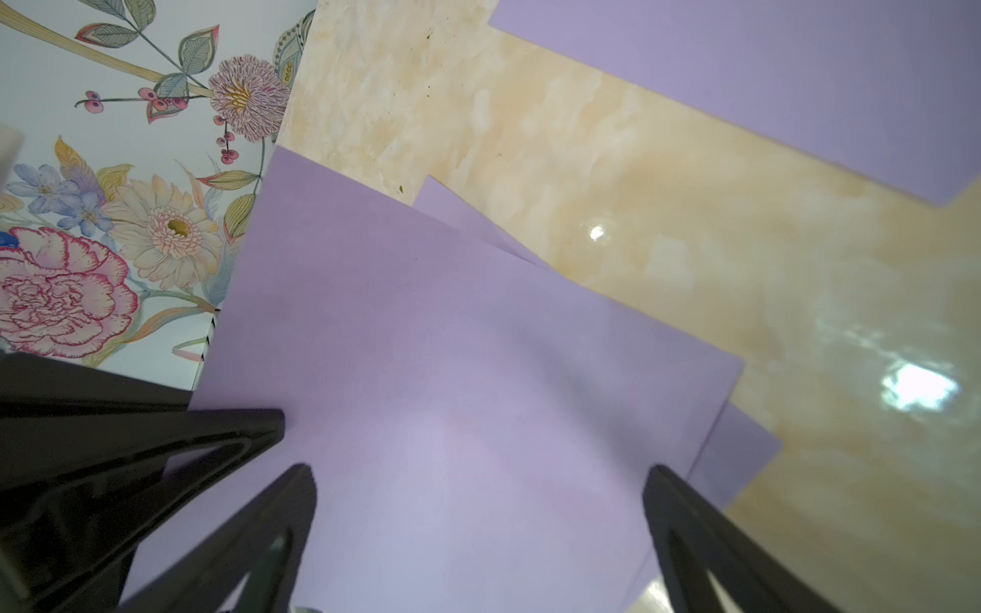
1. For a student exercise: find the displacement, in the gripper frame, from the fingertips to the purple sheet @ (x=853, y=79).
right by 0.103 m, then up by 0.095 m, then forward by 0.048 m
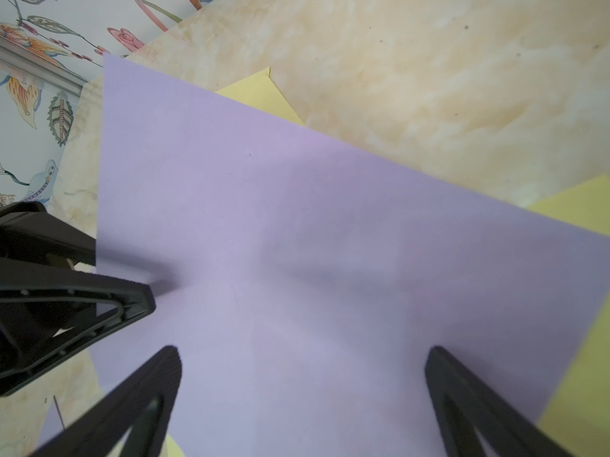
2. For a student exercise: find the displacement, in the gripper frame, from the fingertips to the sheet @ (x=323, y=262).
right by 0.009 m, then up by 0.014 m, then forward by 0.042 m
